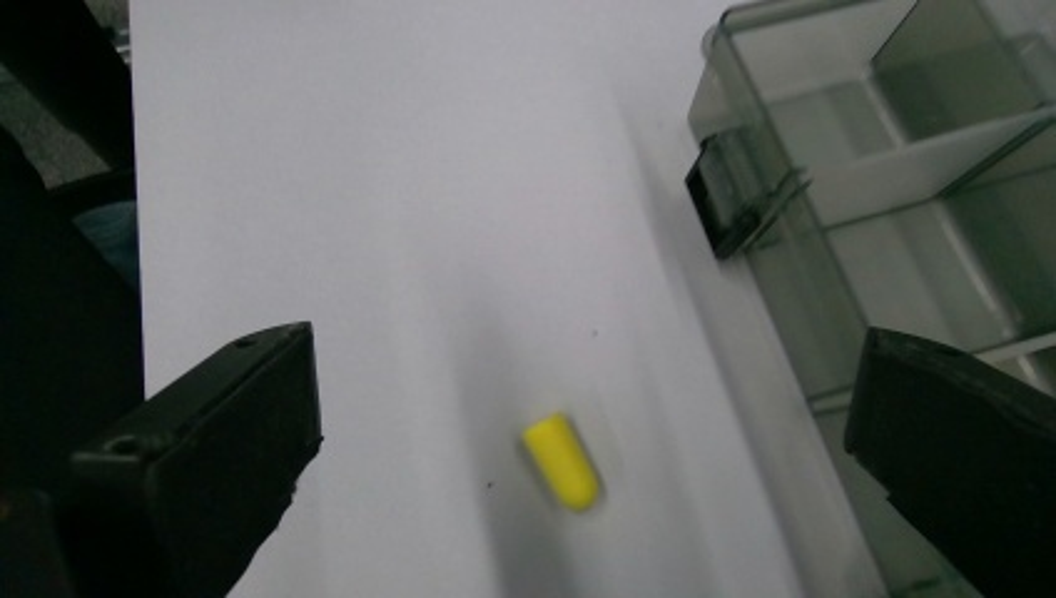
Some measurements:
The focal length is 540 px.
[request] camera to the small yellow plug distance pls
(Unit: centimeters)
[reply] About 13.6 centimeters.
[request] the small yellow plug, width
(Unit: centimeters)
[reply] About 1.3 centimeters.
[request] camera to the black latches distance pls
(Unit: centimeters)
[reply] About 14.1 centimeters.
[request] If I drew a straight line from the black latches at column 718, row 195 to the small yellow plug at column 561, row 462, how long would it be (centimeters)?
[reply] About 8.0 centimeters.
[request] longest dimension the small yellow plug
(Unit: centimeters)
[reply] About 2.5 centimeters.
